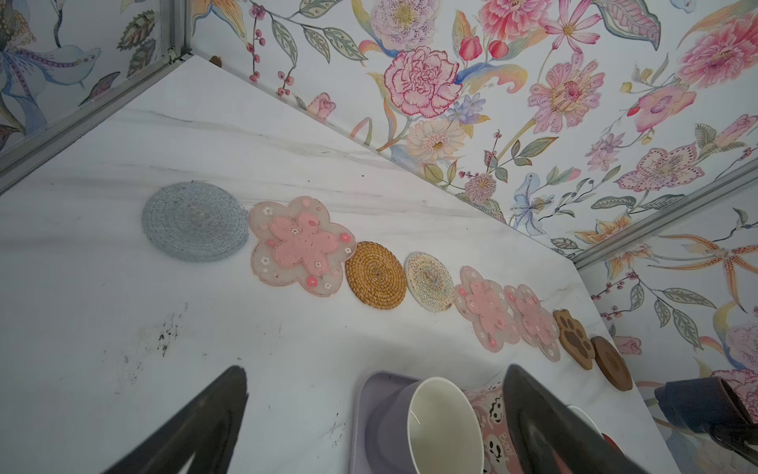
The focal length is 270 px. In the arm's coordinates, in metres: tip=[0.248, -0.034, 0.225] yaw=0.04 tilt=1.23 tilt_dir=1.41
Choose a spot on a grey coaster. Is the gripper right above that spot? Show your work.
Grey coaster: pixel (193, 216)
Going straight down, the gripper lands at: (257, 443)
Error right in the picture ≈ -0.127 m
Error up in the picture ≈ 0.198 m
Picture right, in the arm's axes = (cos(yaw), sin(yaw)) = (cos(0.04), sin(0.04)) = (0.999, 0.040)
Picture up, in the arm's axes = (-sin(yaw), cos(yaw)) = (-0.040, 0.999)
Move = error right × picture right + error up × picture up = -0.127 × (0.999, 0.040) + 0.198 × (-0.040, 0.999) = (-0.135, 0.193) m
Goal = tip + move = (0.248, -0.034) + (-0.135, 0.193) = (0.113, 0.159) m
Distance to move = √((-0.135)² + 0.193²) = 0.236 m
Lined up (within 0.02 m)? 0.236 ≥ 0.02, so no
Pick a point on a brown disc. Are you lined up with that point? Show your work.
Brown disc: pixel (375, 272)
Going straight down, the gripper lands at: (257, 443)
Error right in the picture ≈ 0.120 m
Error up in the picture ≈ 0.199 m
Picture right, in the arm's axes = (cos(yaw), sin(yaw)) = (cos(0.04), sin(0.04)) = (0.999, 0.040)
Picture up, in the arm's axes = (-sin(yaw), cos(yaw)) = (-0.040, 0.999)
Move = error right × picture right + error up × picture up = 0.120 × (0.999, 0.040) + 0.199 × (-0.040, 0.999) = (0.112, 0.204) m
Goal = tip + move = (0.248, -0.034) + (0.112, 0.204) = (0.360, 0.170) m
Distance to move = √(0.112² + 0.204²) = 0.233 m
Lined up (within 0.02 m)? 0.233 ≥ 0.02, so no
